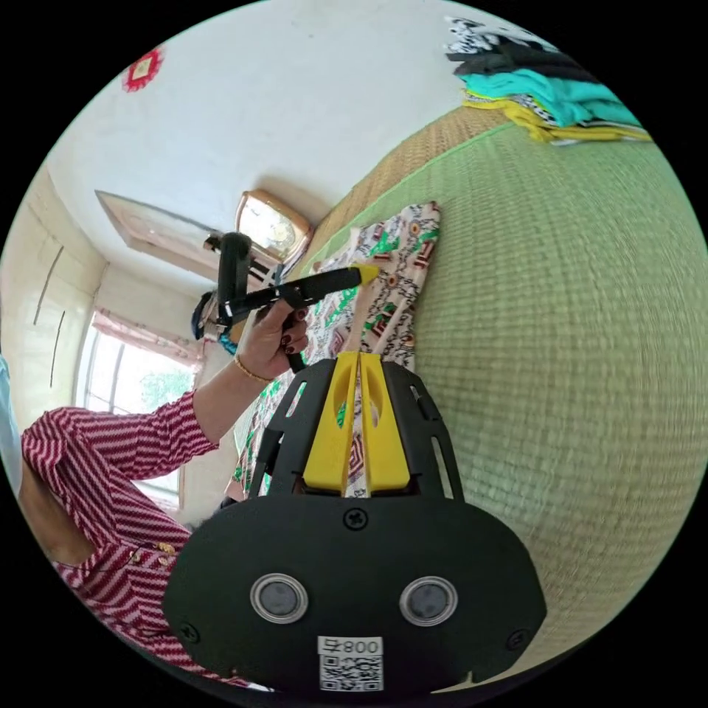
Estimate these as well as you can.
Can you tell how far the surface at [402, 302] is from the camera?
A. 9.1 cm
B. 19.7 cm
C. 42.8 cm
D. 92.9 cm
B.
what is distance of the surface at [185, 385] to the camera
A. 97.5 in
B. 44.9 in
A.
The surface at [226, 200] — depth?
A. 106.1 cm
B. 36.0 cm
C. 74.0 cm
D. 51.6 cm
C.
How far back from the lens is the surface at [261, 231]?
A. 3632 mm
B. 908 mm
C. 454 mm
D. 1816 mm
B.
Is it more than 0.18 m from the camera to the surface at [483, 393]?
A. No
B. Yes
A.
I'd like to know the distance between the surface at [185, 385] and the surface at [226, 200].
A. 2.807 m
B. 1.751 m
A.
